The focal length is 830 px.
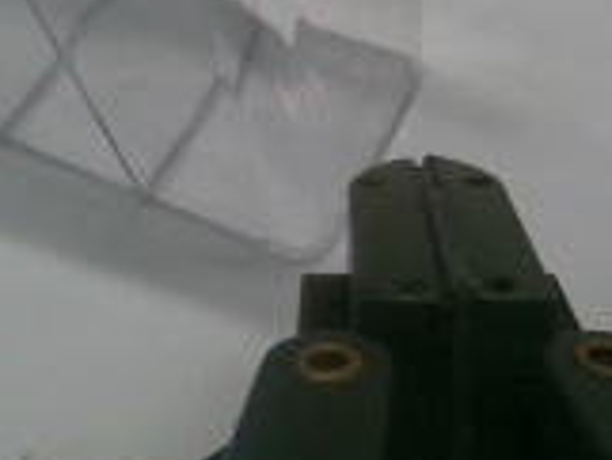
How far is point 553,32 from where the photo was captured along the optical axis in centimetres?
19.1

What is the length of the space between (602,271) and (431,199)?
0.258 feet

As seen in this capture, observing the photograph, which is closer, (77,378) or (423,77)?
(77,378)

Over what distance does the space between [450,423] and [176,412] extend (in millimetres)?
90

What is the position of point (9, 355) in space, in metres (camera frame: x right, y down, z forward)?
(-0.059, 0.025, 0.169)

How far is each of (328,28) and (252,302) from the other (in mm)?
62

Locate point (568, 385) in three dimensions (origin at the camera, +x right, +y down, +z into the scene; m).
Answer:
(0.022, 0.013, 0.069)

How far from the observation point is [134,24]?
120 millimetres

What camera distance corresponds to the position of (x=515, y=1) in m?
0.198

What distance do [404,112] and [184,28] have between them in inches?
3.14

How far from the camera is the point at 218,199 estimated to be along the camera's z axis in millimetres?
164

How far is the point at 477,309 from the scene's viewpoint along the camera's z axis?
0.077 meters

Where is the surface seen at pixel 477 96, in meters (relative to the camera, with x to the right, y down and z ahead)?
(0.039, -0.030, 0.186)

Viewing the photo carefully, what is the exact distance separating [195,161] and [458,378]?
88 millimetres

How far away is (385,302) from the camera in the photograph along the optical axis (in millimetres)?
78

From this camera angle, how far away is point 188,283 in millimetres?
172

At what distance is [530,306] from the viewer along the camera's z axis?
0.253 ft

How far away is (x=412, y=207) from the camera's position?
0.096 metres
